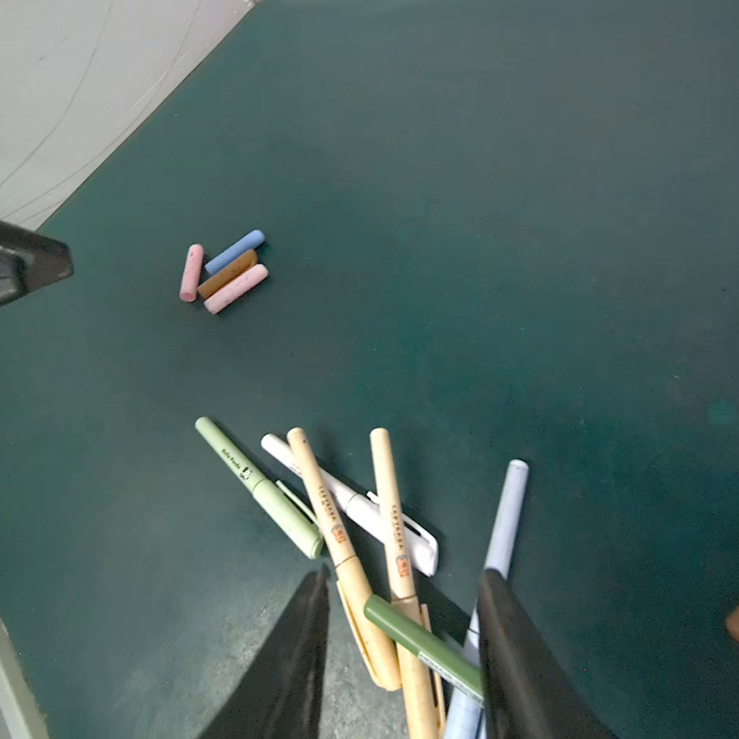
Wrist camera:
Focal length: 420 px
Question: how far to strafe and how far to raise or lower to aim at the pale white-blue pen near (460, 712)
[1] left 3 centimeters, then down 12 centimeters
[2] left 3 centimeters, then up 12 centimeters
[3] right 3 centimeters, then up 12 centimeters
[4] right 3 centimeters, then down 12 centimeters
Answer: 4

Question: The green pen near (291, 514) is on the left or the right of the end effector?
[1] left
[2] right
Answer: 1

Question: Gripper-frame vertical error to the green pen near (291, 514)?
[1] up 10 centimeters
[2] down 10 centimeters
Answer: 2

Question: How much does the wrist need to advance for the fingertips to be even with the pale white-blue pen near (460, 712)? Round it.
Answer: 3 centimeters

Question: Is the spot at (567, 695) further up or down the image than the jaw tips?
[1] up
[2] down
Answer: 2

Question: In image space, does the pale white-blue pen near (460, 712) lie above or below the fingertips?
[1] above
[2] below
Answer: 2

